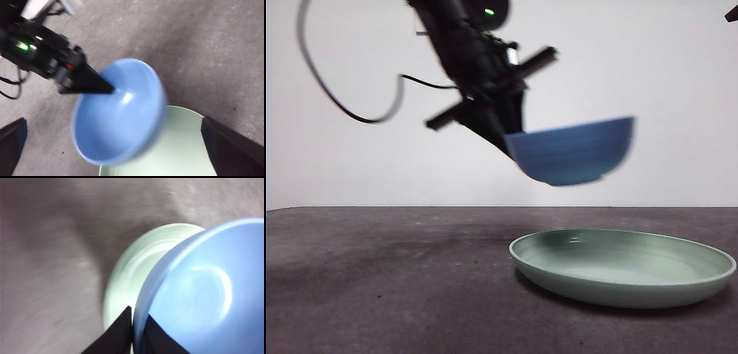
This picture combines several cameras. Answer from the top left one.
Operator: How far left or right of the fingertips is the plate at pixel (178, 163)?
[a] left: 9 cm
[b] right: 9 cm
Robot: [b]
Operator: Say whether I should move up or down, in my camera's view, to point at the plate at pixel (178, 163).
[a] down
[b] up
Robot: [a]
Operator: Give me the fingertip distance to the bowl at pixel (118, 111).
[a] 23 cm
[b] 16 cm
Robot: [a]
